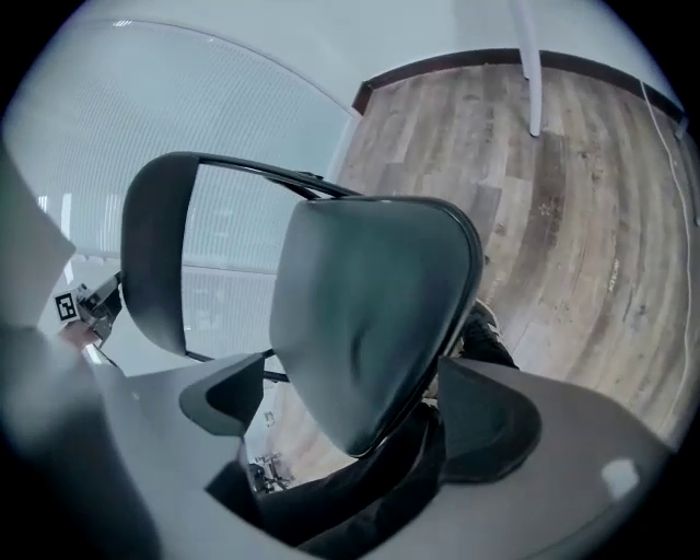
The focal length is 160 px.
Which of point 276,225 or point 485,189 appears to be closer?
point 485,189

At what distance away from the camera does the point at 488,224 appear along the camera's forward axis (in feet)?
1.343

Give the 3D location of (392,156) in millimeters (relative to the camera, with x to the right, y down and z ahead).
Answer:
(199, -569, 663)

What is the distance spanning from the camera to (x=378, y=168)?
2.342 ft

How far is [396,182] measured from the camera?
2.117 ft

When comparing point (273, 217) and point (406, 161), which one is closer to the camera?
point (406, 161)

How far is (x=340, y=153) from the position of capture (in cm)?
86.3

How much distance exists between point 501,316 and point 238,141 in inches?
47.23

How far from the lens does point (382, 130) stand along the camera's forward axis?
706mm

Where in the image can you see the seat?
(372, 306)

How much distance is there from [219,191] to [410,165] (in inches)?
33.43

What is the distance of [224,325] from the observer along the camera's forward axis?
31.50 inches

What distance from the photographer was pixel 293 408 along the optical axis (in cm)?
113.5

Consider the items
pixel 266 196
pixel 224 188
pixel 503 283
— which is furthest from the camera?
pixel 266 196

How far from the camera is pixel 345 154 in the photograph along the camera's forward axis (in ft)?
2.892

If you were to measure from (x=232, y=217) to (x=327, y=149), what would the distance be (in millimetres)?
639

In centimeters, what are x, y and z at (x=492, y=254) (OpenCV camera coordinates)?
(42.7, -7.1, 40.1)

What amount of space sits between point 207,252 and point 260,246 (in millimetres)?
270
